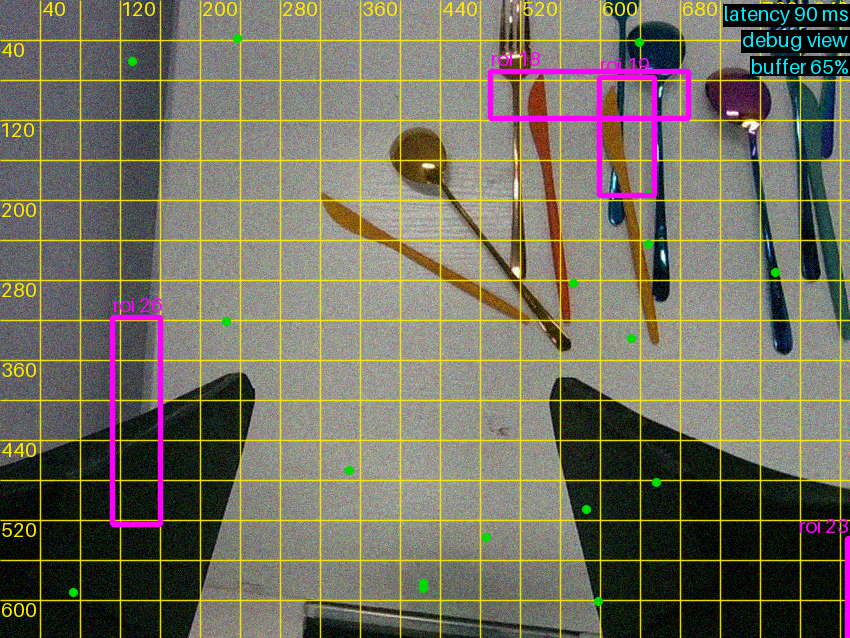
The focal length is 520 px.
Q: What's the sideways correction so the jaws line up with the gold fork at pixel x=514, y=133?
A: Right 7.5 centimetres.
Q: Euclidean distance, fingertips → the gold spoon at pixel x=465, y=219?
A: 26.3 centimetres.
